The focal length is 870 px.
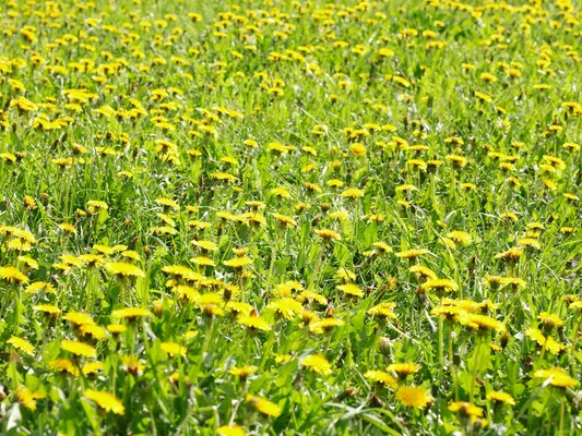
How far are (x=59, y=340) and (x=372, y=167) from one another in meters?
1.97

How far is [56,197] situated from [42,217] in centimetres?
17

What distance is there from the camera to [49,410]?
1981 millimetres

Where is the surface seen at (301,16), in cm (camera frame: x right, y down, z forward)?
(8, -148, 638)

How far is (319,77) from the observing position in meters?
5.08

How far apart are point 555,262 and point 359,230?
72cm

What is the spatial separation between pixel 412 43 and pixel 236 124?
2.02 meters

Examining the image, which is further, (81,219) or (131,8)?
(131,8)

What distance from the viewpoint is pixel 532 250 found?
299 cm

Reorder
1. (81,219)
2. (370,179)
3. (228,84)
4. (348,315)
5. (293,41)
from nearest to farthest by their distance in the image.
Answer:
(348,315)
(81,219)
(370,179)
(228,84)
(293,41)

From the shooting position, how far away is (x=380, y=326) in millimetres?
2409

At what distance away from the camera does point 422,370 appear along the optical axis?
241 cm

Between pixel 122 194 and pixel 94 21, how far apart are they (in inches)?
107

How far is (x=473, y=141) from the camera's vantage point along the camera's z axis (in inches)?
162

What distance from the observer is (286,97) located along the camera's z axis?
15.4ft

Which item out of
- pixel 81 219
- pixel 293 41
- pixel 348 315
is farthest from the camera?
pixel 293 41

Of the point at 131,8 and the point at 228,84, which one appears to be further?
the point at 131,8

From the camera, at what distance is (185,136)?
13.0ft

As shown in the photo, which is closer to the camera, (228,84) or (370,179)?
(370,179)

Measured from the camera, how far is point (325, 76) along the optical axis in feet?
16.3

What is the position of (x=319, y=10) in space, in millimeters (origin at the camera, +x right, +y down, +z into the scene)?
(213, -1559, 6519)

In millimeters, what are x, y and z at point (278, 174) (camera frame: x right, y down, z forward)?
(-52, -185, 3732)

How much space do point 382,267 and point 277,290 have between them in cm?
57
